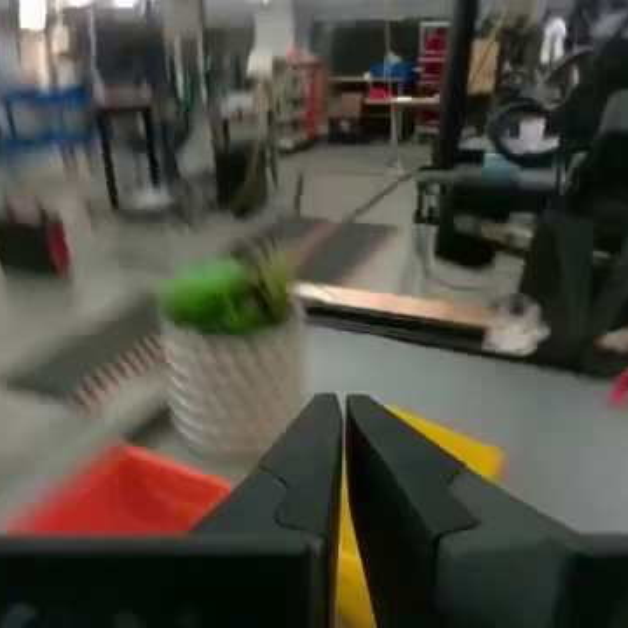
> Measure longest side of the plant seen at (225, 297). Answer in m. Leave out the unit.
0.115
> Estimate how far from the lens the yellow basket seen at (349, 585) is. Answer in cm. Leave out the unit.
38.0
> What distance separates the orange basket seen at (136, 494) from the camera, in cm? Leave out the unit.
44.7
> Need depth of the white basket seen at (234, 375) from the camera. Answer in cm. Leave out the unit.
48.8
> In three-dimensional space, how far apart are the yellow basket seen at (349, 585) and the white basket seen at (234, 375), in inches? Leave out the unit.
7.5
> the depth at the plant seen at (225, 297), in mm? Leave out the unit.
498
